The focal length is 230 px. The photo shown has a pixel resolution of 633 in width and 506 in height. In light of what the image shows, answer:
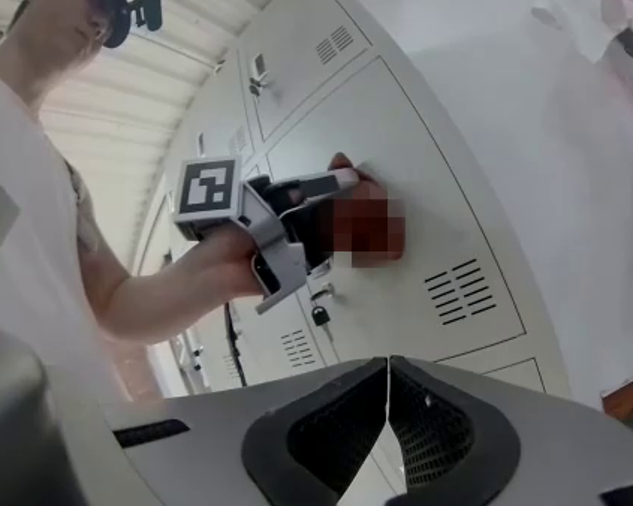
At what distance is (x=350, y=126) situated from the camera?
29.5 centimetres

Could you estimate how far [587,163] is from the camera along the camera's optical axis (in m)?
0.302

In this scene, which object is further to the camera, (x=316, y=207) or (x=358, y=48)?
(x=358, y=48)

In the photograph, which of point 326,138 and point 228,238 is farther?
point 326,138

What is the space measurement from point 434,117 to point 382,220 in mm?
142

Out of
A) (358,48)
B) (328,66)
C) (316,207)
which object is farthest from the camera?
(328,66)

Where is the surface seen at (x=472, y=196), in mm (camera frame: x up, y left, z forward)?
(61, -161, 196)

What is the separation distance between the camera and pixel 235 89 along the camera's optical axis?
0.522m

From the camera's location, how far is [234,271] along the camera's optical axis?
222mm

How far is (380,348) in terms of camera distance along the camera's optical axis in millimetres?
278

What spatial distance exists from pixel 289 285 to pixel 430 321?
16.2 cm

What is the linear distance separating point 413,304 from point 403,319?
0.081 feet

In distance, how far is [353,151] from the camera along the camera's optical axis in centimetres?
29.2

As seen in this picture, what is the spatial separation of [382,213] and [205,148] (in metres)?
0.586

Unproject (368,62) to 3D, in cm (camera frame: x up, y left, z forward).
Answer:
(28.6, -6.0, 27.3)

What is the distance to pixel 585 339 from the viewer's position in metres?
0.319

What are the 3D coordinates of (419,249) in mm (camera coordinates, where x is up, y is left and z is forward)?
(4, -116, 238)

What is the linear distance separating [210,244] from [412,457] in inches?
8.77

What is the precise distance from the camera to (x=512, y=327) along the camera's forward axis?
0.559ft

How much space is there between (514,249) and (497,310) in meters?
0.068

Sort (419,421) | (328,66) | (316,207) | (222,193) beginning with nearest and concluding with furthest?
(419,421), (222,193), (316,207), (328,66)

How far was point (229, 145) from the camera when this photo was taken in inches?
20.40

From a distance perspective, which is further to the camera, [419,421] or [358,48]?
[358,48]
